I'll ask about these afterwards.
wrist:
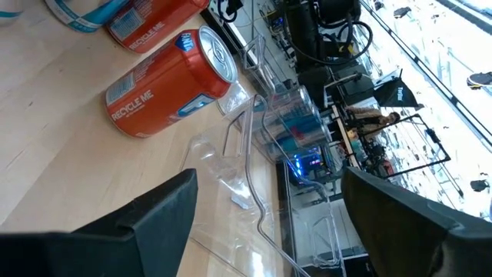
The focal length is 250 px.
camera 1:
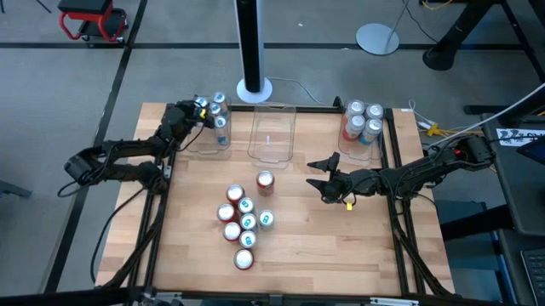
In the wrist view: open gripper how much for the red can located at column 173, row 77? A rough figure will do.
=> 2 inches
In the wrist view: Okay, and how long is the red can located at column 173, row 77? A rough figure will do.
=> 5 inches
